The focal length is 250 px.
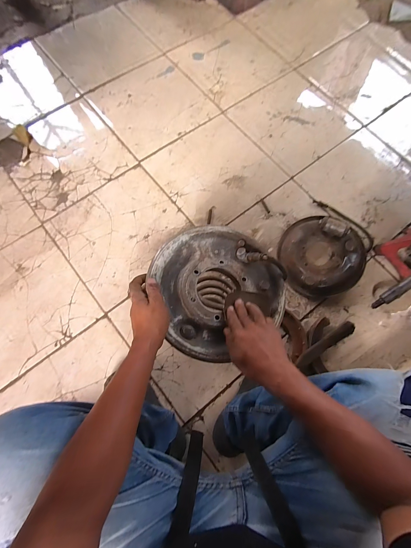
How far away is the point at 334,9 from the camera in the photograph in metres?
1.217

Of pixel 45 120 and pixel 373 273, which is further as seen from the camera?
pixel 45 120

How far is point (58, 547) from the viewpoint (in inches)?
8.74

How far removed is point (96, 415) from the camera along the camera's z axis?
319mm

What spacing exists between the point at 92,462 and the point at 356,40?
1.721m

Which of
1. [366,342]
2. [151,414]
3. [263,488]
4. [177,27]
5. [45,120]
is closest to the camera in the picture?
[263,488]

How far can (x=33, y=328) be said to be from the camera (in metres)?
0.788

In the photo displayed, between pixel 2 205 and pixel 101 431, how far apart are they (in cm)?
97.1

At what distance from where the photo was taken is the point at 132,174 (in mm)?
971

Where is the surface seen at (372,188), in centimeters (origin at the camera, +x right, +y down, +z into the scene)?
(62.0, -31.4, 91.2)

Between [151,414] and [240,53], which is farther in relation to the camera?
[240,53]

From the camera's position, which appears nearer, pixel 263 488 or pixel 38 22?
pixel 263 488

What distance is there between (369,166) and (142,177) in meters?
0.858

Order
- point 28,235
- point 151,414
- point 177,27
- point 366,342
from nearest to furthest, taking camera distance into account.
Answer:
point 151,414
point 366,342
point 28,235
point 177,27

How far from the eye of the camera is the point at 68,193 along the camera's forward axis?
3.155ft

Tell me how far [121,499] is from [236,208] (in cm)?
82.0

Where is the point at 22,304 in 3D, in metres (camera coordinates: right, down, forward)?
(-0.575, 0.100, 0.819)

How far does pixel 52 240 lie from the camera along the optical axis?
90.1 cm

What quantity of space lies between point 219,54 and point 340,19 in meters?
0.596

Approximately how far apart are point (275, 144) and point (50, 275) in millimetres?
944

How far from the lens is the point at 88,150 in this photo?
3.300 ft

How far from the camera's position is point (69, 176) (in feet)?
3.222

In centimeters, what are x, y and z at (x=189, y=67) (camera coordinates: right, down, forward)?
(-6.4, -87.2, 112.7)
